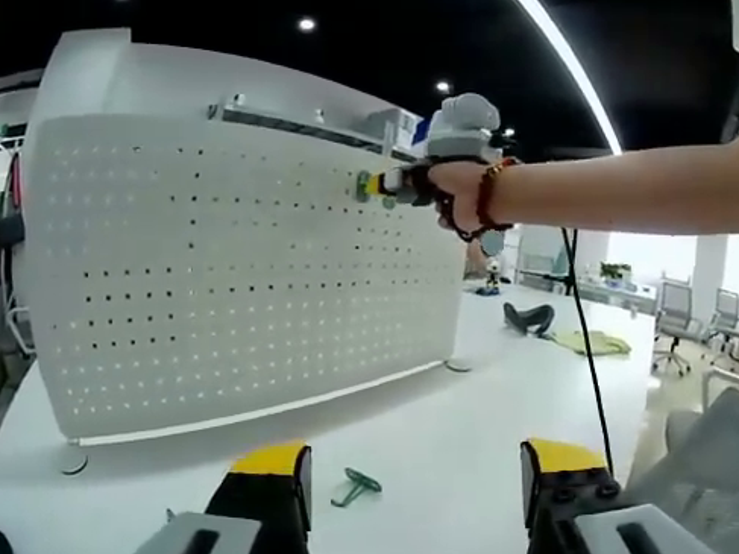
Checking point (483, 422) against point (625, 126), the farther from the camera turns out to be point (625, 126).
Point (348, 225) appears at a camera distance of 447 mm.
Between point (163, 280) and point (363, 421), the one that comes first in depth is point (163, 280).
